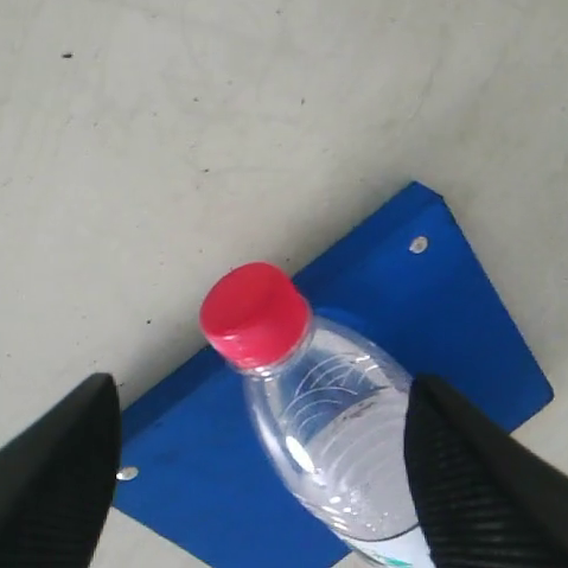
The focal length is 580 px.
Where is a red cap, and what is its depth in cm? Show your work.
Position in the image: (253, 311)
Edge pixels: (220, 279), (289, 354)
Size in pixels = sqrt((289 - 220)**2 + (354 - 279)**2) = 102 px
Physical size ~ 3.4 cm
Distance = focal length * physical size / size in pixels = 580 * 3.4 / 102 = 19.3 cm
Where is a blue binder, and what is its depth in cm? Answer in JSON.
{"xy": [428, 321], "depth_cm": 25.8}
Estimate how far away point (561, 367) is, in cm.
32.4
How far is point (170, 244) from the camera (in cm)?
23.4
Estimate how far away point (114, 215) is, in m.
0.223
